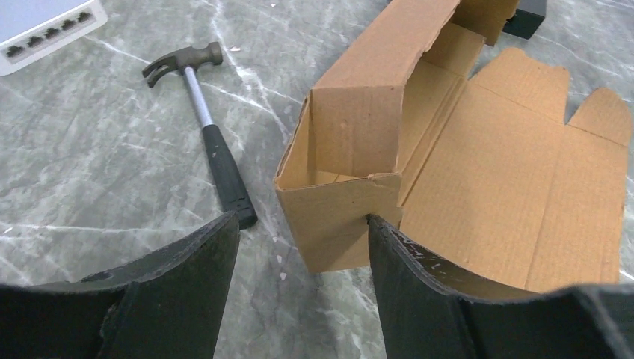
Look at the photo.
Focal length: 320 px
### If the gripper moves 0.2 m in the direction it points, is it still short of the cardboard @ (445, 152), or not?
No.

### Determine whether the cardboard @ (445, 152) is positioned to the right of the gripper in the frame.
Yes.

